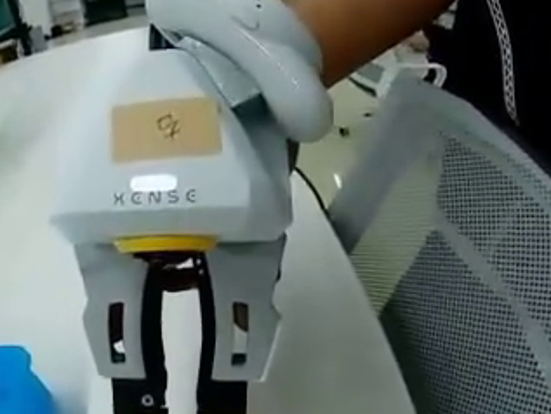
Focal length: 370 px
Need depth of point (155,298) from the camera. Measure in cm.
14.8 cm
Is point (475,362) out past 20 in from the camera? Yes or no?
No
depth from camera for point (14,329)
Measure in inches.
9.3 in
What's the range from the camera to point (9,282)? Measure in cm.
27.7 cm
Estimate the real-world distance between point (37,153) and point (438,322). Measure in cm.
57.5 cm
